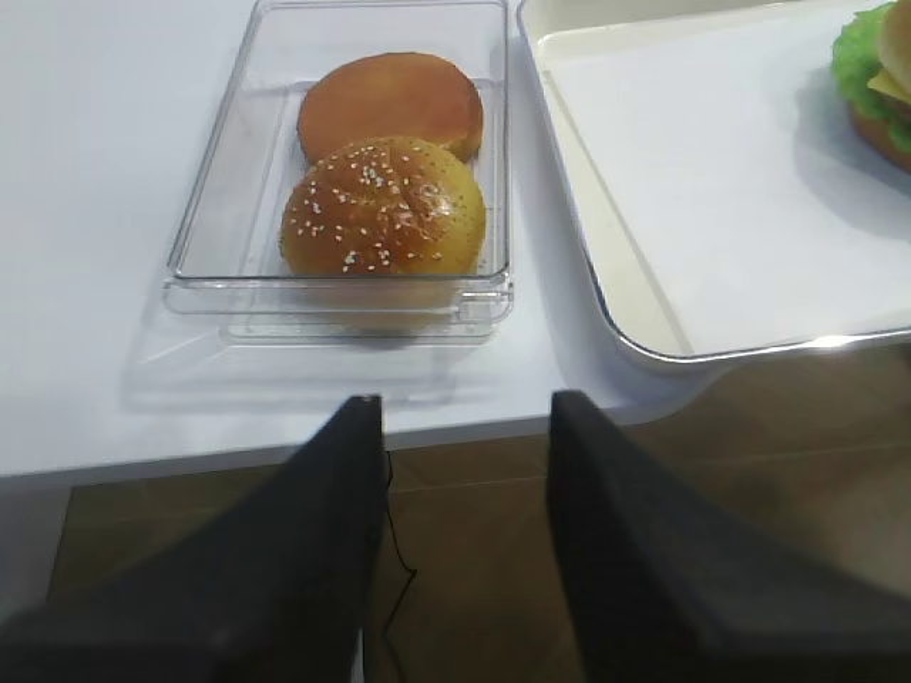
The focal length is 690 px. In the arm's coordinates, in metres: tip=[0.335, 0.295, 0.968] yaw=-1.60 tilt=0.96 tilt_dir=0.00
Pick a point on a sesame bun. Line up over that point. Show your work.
Sesame bun: at (380, 207)
Going straight down, the gripper lands at: (481, 621)
Gap right in the image ≈ -0.036 m
Gap up in the image ≈ 0.154 m
Image right, in the arm's axes = (cos(yaw), sin(yaw)) = (cos(-1.60), sin(-1.60)) = (-0.029, -1.000)
Image up, in the arm's axes = (-sin(yaw), cos(yaw)) = (1.000, -0.029)
Move = gap right × image right + gap up × image up = -0.036 × (-0.029, -1.000) + 0.154 × (1.000, -0.029) = (0.155, 0.032) m
Goal = tip + move = (0.335, 0.295) + (0.155, 0.032) = (0.490, 0.327) m
Length of the move = √(0.155² + 0.032²) = 0.158 m
Lined up to begin with (within 0.02 m)? 0.158 ≥ 0.02, so no
